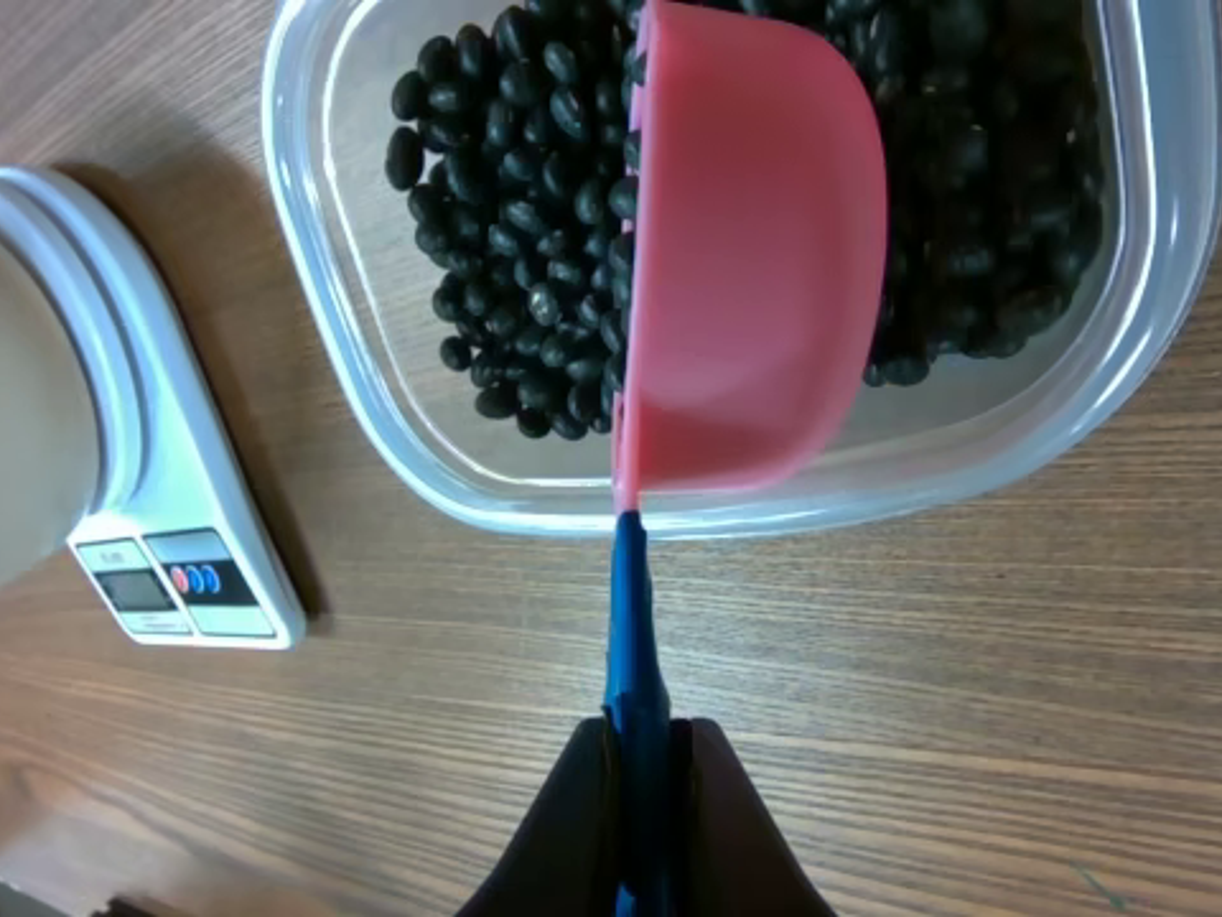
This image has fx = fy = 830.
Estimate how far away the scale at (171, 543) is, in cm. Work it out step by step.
True size ≈ 21.5 cm
Edges: (12, 167), (215, 646)
Size in the image = √((215 - 12)² + (646 - 167)²) = 520 px
Depth = focal length · true size / size in the image = 830 · 21.5 / 520 = 34.3 cm
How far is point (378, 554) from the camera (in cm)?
32.2
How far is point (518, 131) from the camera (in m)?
0.176
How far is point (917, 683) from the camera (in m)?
0.220
